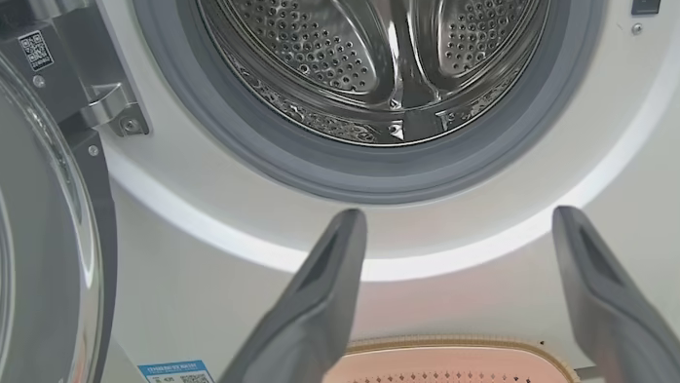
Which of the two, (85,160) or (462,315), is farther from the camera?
(462,315)

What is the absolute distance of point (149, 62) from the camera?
1.215 ft

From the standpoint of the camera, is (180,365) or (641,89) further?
(180,365)

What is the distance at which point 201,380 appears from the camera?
53.4 cm

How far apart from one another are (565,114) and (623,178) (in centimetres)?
8.4

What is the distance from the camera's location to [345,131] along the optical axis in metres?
0.396

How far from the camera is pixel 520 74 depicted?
353 millimetres

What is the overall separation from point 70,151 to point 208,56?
110mm

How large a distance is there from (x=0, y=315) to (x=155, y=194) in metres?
0.153

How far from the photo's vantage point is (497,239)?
0.432 meters

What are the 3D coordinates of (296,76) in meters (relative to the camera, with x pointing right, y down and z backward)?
(-0.033, -0.093, -0.400)

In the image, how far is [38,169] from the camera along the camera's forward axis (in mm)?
293

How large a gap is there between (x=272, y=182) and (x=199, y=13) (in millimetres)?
139

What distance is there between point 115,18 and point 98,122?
71 millimetres

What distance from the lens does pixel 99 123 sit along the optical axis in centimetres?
35.9

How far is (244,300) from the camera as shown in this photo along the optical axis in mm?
472

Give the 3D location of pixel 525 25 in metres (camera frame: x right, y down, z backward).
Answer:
(0.145, -0.132, -0.352)

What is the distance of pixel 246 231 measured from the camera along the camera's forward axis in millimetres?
444

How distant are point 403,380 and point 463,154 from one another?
246mm

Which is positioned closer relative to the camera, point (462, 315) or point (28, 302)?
point (28, 302)

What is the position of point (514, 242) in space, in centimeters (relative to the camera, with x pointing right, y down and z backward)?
(16.0, 4.8, -42.1)
